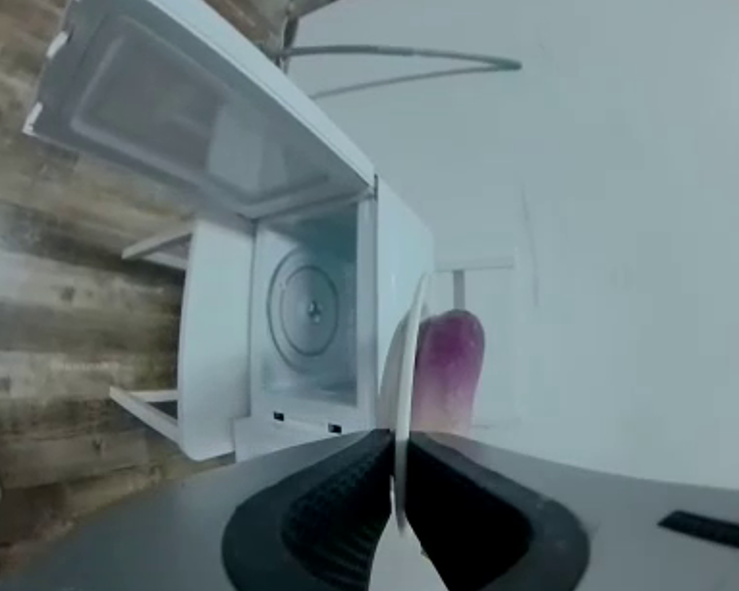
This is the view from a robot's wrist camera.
the spot at [288, 209] vs the spot at [170, 163] nearer camera	The spot at [170, 163].
estimated depth of the spot at [523, 85]	605 mm.
distance from camera to the spot at [195, 76]	170 mm.
the spot at [355, 37] or the spot at [574, 402] in front	The spot at [574, 402].
the spot at [355, 72] camera range	855 mm.
direct distance the spot at [574, 402]–the spot at [355, 72]	1157 mm.
